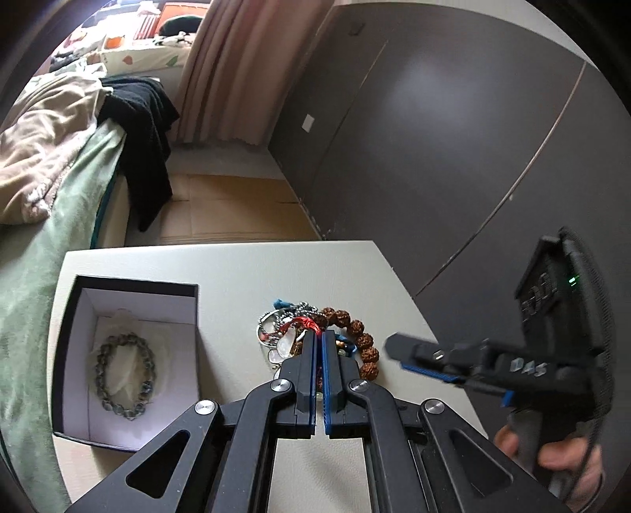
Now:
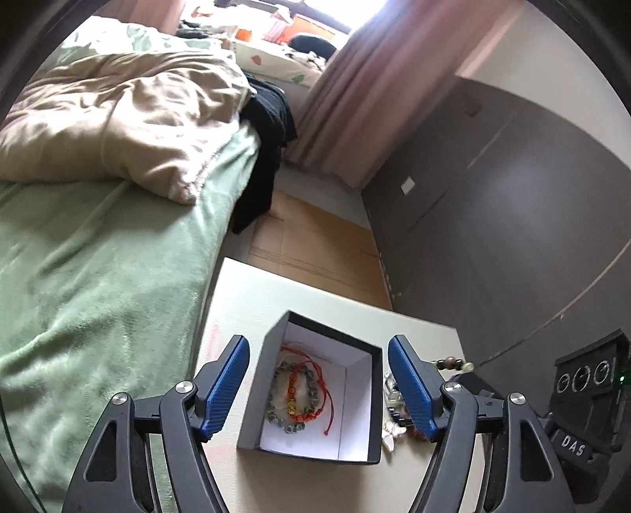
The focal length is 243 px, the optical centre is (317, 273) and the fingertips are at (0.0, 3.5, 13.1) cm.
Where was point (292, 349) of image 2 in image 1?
[119, 320]
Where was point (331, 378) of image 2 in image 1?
[177, 342]
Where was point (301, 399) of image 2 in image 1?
[134, 376]
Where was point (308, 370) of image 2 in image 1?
[138, 339]
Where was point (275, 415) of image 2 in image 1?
[110, 402]
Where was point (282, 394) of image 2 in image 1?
[115, 375]
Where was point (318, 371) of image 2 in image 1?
[157, 337]
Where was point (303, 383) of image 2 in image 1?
[135, 356]
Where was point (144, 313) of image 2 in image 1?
[11, 331]
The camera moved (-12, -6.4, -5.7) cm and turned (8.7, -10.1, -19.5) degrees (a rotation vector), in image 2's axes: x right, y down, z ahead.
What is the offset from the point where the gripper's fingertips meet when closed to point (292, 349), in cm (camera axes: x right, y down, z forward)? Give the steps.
Same point in image 1: (119, 320)
Lens distortion: too large to triangulate
Depth ≈ 23.1 cm
Right of the camera ≈ -2.4 cm
Down from the camera ≈ 7.5 cm
From the fingertips = (right, down, depth) - fingertips = (-2.4, 7.5, 23.1) - (0.0, 3.5, 13.1) = (-2.4, 4.0, 10.0) cm
Would closing now pinch that exact spot? no
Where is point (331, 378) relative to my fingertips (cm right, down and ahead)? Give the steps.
Same point in image 1: (177, 342)
Lens distortion: too large to triangulate
Depth ≈ 23.8 cm
Right of the camera ≈ 1.4 cm
Down from the camera ≈ 10.9 cm
From the fingertips = (right, down, depth) - fingertips = (1.4, 10.9, 23.8) - (0.0, 3.5, 13.1) = (1.4, 7.4, 10.7) cm
Would closing now pinch that exact spot? no
